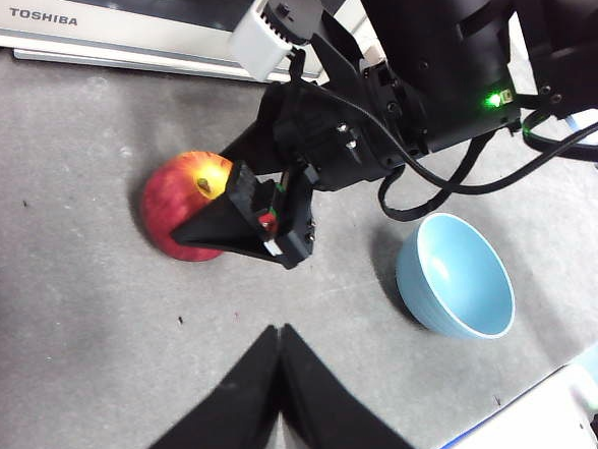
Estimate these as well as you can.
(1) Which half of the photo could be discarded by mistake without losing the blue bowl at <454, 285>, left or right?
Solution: Left.
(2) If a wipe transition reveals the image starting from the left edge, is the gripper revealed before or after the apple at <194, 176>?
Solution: After.
